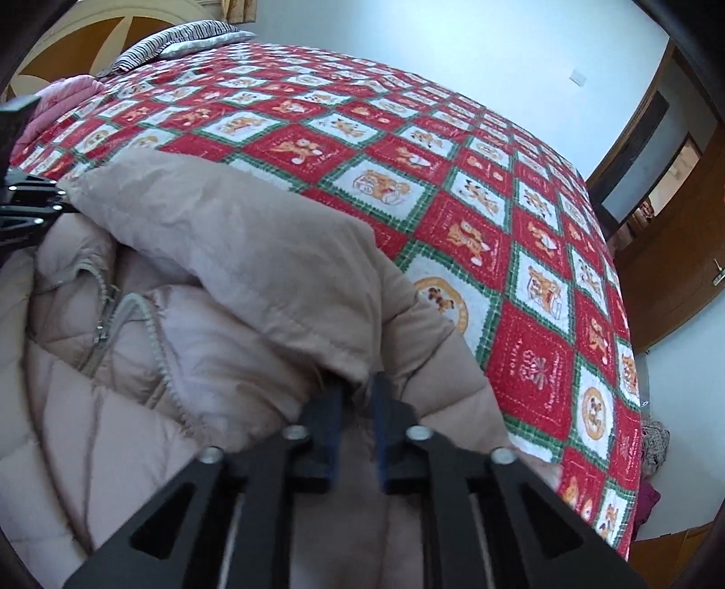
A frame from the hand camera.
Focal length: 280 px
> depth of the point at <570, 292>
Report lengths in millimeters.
244 mm.
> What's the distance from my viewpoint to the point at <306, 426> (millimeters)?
81 mm.
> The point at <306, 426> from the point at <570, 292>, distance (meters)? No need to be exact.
0.31 m.
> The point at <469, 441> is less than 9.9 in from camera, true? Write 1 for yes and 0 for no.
1
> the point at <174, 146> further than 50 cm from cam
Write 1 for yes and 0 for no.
0
